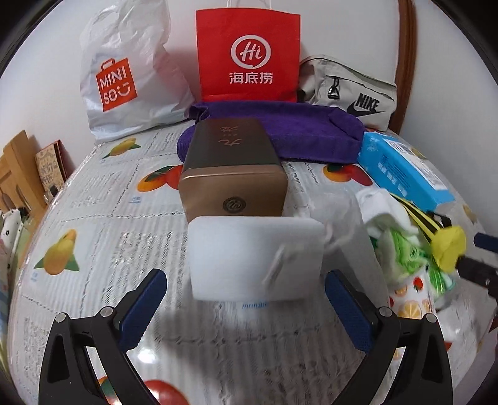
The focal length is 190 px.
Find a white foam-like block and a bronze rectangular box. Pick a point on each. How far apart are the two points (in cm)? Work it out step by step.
White foam-like block: pixel (230, 252), depth ≈ 10.2 cm
Bronze rectangular box: pixel (234, 173), depth ≈ 12.9 cm
Gap in the image plane ≈ 4.9 cm
Depth gap = 12.9 - 10.2 = 2.7 cm
Distance = √(gap in the image plane² + depth gap²) = √(4.9² + 2.7²) = 5.6 cm
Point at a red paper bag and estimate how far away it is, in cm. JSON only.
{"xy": [241, 64], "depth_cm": 31.5}
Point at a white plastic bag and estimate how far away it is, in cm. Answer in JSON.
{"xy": [133, 88], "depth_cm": 24.7}
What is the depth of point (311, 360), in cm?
9.6
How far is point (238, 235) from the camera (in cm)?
10.0
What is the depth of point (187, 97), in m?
0.353
